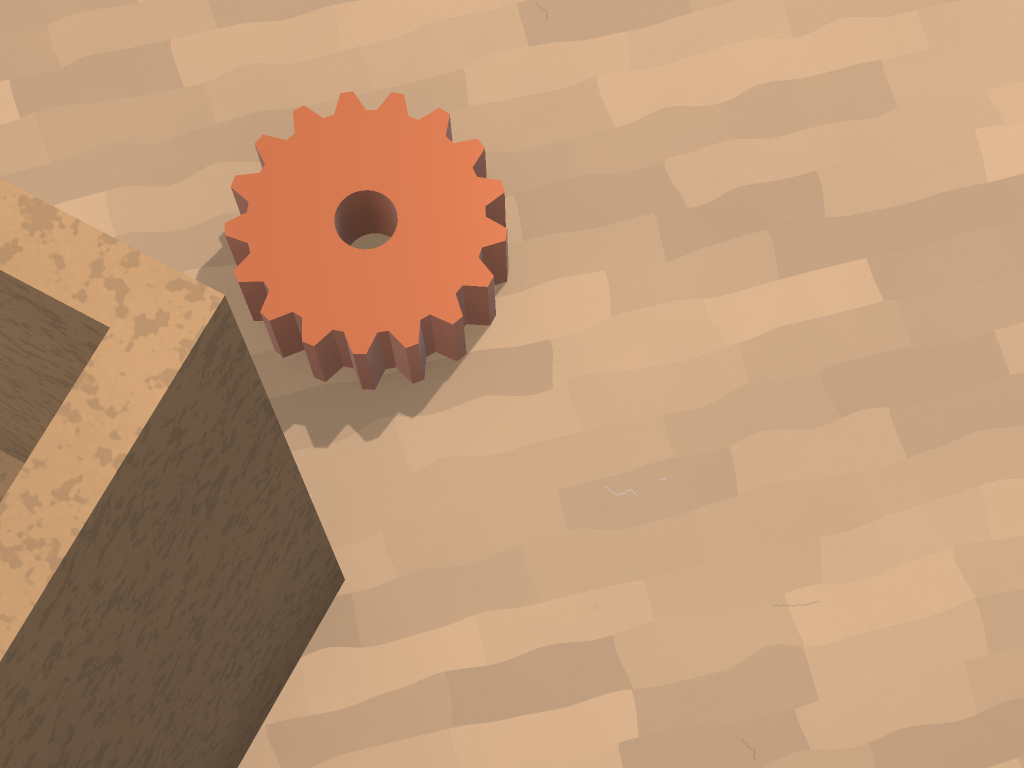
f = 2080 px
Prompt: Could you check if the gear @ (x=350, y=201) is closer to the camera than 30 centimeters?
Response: No

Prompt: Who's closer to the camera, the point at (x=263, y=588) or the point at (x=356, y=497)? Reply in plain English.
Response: The point at (x=263, y=588) is closest.

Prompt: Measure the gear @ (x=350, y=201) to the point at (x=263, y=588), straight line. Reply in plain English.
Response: Just about 9.9 centimeters.

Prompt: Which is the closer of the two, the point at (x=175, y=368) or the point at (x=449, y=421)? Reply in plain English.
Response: The point at (x=175, y=368) is in front.

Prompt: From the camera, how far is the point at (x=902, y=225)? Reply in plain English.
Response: Depth: 44.1 centimeters.

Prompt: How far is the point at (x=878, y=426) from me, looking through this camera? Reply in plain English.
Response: It's about 42.8 centimeters away.

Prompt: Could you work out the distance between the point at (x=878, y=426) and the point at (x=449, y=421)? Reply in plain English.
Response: Somewhere around 8.8 centimeters.

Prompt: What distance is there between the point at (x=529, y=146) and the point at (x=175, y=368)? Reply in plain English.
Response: About 20.4 centimeters, straight-line.

